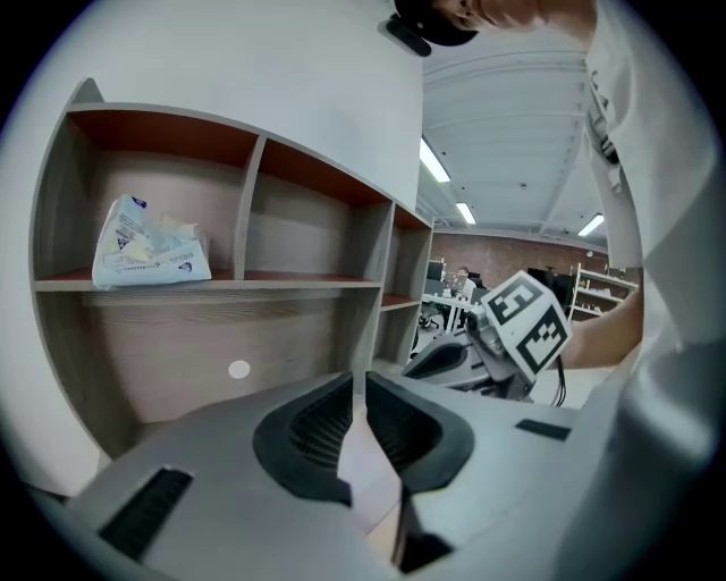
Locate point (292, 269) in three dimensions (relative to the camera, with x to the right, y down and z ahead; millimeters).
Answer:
(-164, -50, 378)

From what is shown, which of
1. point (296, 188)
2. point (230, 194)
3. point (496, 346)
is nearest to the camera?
point (496, 346)

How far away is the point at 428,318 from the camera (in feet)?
10.22

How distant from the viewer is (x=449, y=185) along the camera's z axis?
8.909ft

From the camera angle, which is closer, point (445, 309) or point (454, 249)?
point (445, 309)

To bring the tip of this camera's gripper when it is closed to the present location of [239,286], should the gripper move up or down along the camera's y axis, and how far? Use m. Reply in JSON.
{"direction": "up", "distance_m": 0.059}

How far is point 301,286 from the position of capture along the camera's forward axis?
26.6 centimetres

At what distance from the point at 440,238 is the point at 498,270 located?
187.3 centimetres

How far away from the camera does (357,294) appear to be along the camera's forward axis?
1.540 feet

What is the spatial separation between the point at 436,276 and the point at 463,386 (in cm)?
257.9

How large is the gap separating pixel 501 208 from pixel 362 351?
437.3cm

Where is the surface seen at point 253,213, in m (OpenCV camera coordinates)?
(-0.217, -0.153, 0.289)

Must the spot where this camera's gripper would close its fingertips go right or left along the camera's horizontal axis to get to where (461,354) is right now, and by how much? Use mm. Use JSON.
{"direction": "right", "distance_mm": 107}

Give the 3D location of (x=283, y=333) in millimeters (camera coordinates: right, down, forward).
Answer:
(-195, 103, 389)

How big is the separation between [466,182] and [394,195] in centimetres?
297.5

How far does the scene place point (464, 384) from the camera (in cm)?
14.5

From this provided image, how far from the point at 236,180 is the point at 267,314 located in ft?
0.94

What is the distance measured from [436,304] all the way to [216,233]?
3.21m

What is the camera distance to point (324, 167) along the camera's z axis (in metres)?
0.26

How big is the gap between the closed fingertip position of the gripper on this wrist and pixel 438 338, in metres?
0.15

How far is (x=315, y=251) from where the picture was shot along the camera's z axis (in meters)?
0.41

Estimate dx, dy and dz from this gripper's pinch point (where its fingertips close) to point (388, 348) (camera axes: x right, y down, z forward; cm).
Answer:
(10.1, 19.5, 59.2)

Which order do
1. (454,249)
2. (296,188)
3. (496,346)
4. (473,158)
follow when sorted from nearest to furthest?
(496,346) → (296,188) → (473,158) → (454,249)

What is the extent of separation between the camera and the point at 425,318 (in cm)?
313.1

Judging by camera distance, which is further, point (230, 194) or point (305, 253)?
point (305, 253)

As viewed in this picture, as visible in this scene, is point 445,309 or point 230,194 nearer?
point 230,194

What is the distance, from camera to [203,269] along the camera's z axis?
0.522 feet
